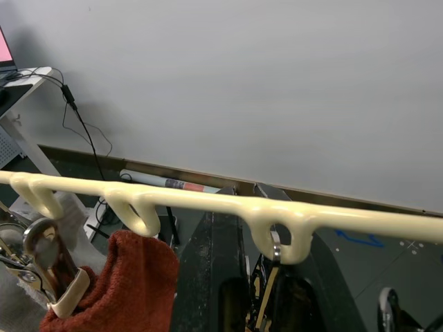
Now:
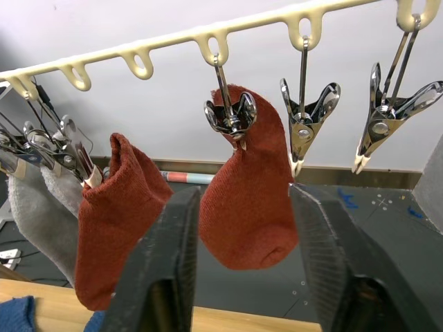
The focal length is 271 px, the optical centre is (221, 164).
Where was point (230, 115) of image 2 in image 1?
moved
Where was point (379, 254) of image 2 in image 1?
on the gripper
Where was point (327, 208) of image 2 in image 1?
on the gripper
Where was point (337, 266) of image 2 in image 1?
on the gripper
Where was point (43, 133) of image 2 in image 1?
moved
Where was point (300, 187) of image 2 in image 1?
on the gripper
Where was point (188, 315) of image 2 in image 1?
on the gripper
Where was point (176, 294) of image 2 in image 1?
on the gripper
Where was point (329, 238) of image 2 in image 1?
on the gripper
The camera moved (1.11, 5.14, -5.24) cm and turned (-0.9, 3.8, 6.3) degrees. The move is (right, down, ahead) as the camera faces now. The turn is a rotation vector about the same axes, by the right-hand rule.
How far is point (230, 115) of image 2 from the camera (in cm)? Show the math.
Match in image 1: it moved, so can't triangulate
Depth ≈ 18.1 cm
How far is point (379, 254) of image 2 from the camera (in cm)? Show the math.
Match in image 1: it moves with the camera, so can't triangulate
Depth ≈ 6.4 cm
